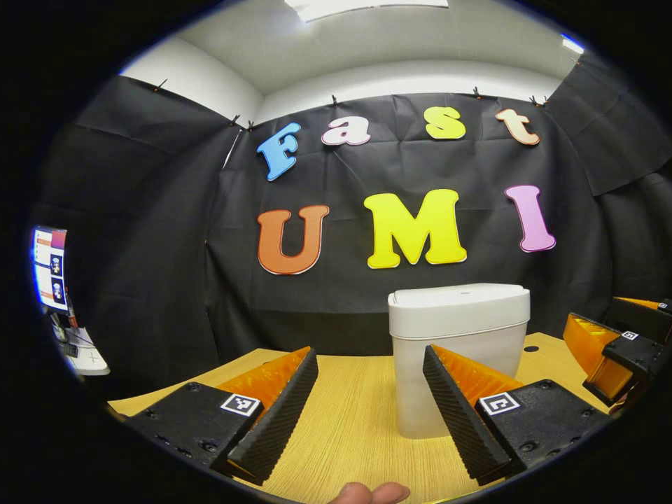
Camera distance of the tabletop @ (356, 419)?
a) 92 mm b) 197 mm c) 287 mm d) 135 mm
c
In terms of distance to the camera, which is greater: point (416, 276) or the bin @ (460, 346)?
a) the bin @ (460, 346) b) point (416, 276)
b
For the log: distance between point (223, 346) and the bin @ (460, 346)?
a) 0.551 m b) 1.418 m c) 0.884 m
c
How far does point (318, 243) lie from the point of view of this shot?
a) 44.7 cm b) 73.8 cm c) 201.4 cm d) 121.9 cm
b
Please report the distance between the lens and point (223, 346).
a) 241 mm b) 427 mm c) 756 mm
c
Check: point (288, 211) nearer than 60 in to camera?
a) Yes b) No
a
